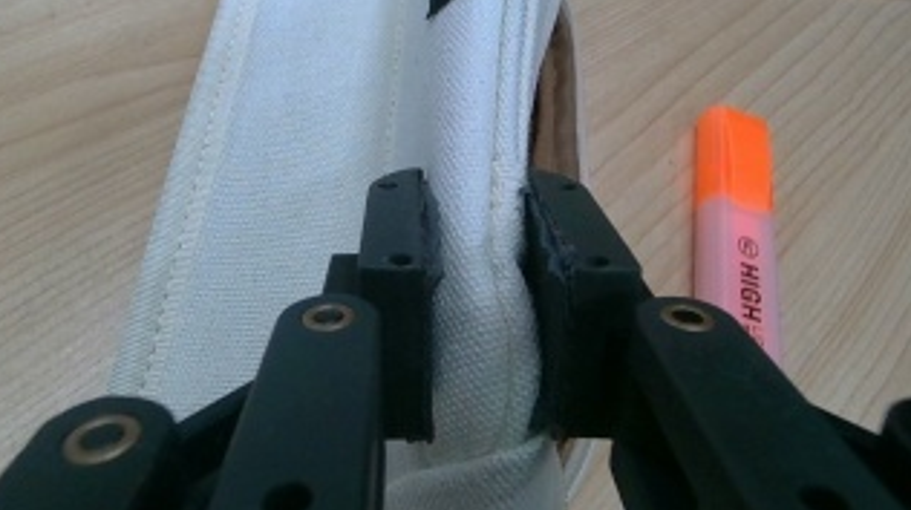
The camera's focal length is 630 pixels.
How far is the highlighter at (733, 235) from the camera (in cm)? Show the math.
Physical size ≈ 2.3 cm
Opposite edges: (696, 237), (771, 233)
Size in pixels = √((771 - 696)² + (237 - 233)²) = 75 px
Distance = focal length · physical size / size in pixels = 630 · 2.3 / 75 = 19.3 cm
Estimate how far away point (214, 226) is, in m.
0.173
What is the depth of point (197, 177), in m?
0.178
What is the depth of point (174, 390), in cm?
14.9
